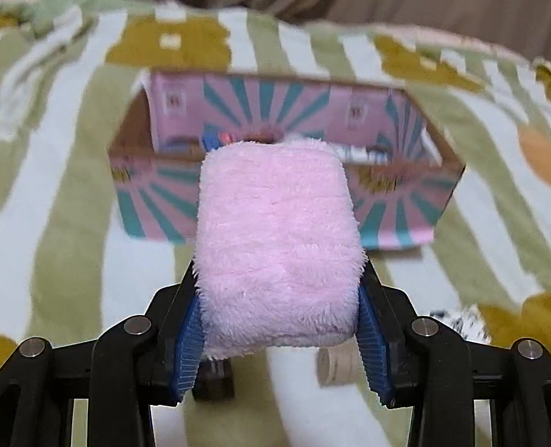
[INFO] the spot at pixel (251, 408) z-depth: 25.2 cm.
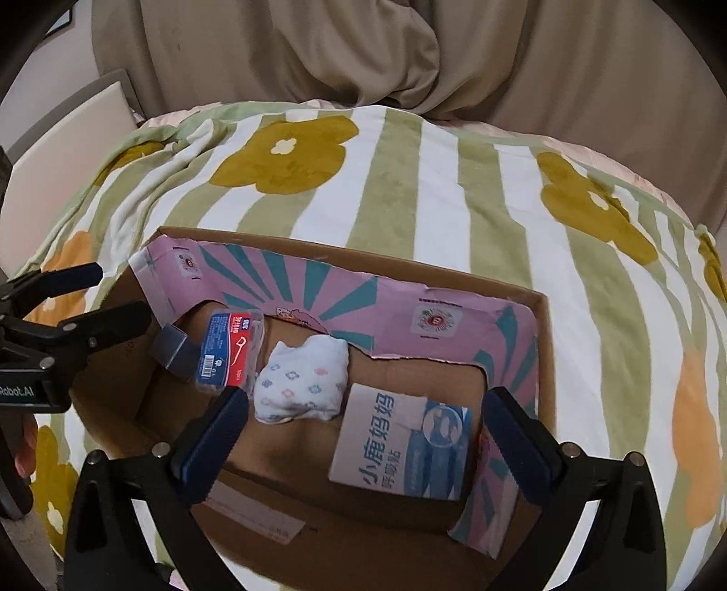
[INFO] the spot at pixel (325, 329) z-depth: 22.3 cm.
